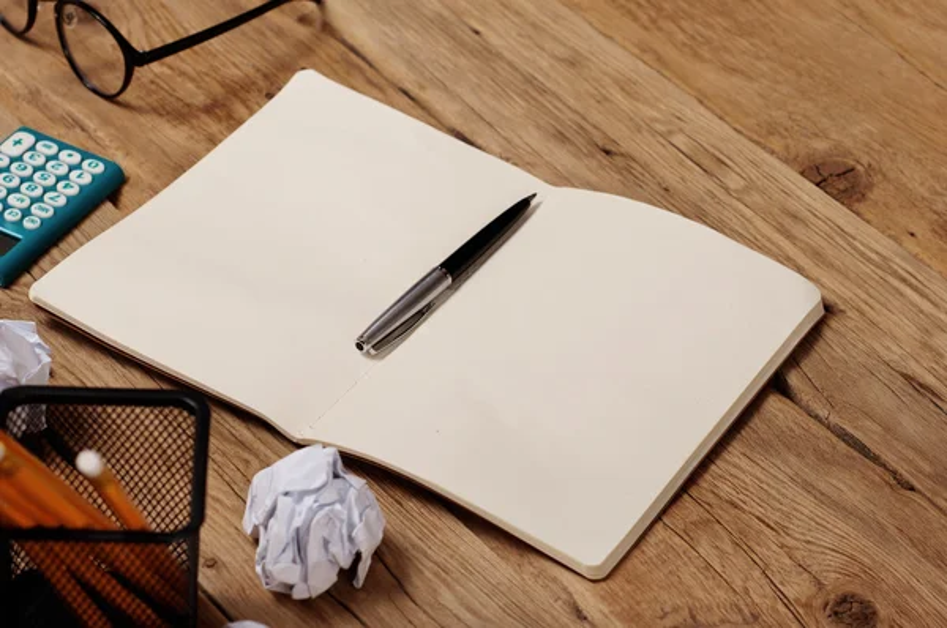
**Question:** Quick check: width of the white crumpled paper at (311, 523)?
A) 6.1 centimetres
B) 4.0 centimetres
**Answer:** A) 6.1 centimetres

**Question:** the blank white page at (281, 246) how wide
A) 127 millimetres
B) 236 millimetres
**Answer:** A) 127 millimetres

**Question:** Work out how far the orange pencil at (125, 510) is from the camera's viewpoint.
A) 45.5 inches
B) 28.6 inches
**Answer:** B) 28.6 inches

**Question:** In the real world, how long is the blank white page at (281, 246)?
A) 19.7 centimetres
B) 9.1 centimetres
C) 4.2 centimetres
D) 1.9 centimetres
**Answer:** A) 19.7 centimetres

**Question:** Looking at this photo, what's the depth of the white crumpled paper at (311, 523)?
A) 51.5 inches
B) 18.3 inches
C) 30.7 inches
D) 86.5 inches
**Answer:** C) 30.7 inches

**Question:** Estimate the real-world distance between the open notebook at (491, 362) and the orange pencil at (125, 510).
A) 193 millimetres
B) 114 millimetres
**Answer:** A) 193 millimetres

